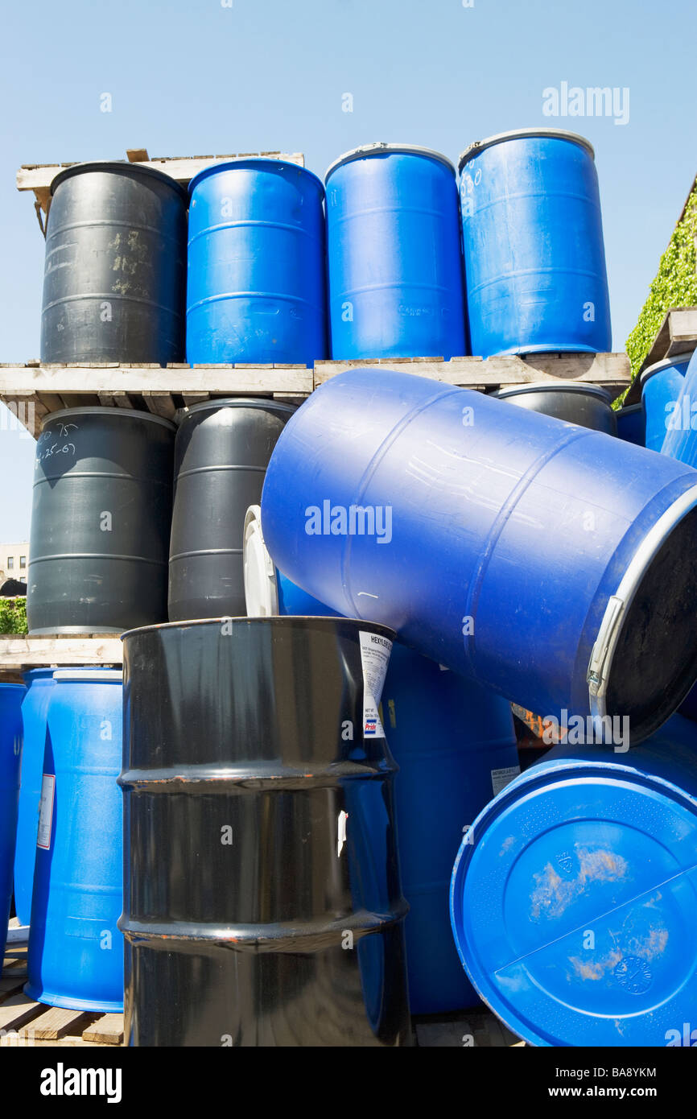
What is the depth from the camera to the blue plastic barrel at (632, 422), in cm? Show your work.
Edge pixels: (638, 404), (641, 446)
Physical span across the line of sight ≈ 23.7 cm
Apparent span = √((641 - 638)² + (446 - 404)²) = 42 px
Focal length ≈ 850 px
Distance from the camera = focal length × physical span / apparent span = 850 × 23.7 / 42 = 479.6 cm
